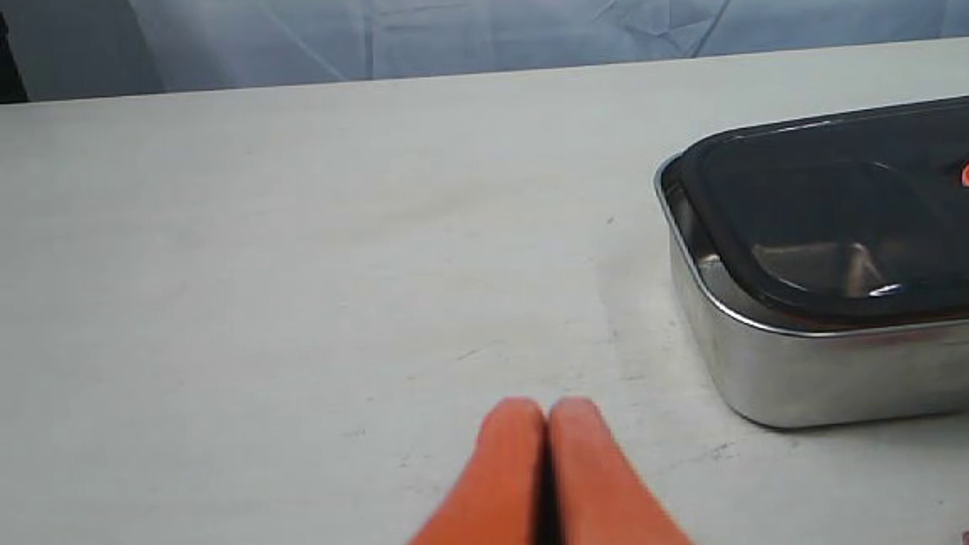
Would the lid be in the half of this photo touching the neighbouring image if the neighbour went on the right? Answer in JSON.
=> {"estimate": "yes"}
Which way should the camera pan to push the lid further from the centre of the view, right or left? Answer in JSON.
=> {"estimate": "left"}
